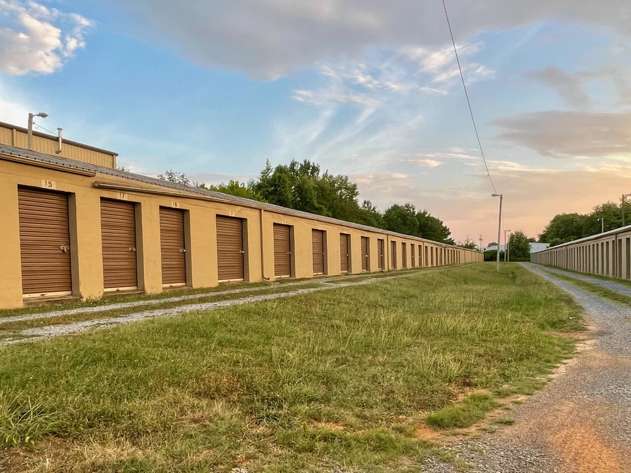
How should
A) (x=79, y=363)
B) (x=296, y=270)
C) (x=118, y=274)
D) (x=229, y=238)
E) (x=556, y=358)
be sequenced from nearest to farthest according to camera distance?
1. (x=79, y=363)
2. (x=556, y=358)
3. (x=118, y=274)
4. (x=229, y=238)
5. (x=296, y=270)

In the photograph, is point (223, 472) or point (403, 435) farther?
point (403, 435)

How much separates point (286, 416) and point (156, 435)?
124cm

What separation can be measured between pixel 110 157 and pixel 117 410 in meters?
27.5

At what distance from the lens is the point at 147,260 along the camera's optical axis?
1407cm

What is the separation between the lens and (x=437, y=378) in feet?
18.7

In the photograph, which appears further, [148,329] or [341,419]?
[148,329]

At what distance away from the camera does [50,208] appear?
11406 millimetres

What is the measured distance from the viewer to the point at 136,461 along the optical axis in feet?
10.9

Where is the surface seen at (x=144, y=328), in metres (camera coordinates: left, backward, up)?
(2.77, -7.15, -1.50)

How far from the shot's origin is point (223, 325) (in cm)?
801

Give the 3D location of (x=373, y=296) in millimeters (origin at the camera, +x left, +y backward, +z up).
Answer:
(-1938, -14812, -2001)

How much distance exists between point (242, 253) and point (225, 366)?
13.5 m

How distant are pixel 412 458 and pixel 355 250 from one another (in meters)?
28.4

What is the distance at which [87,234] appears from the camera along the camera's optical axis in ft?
39.7

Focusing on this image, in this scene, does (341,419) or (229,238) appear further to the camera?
(229,238)

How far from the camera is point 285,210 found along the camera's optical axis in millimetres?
22719

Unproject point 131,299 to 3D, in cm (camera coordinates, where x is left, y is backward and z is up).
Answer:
(513, -1230, -177)

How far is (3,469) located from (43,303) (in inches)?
350

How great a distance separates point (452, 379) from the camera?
5.77 metres

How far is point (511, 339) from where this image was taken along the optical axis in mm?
8117

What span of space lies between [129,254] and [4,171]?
14.3 feet

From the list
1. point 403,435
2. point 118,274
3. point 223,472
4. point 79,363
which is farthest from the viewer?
point 118,274
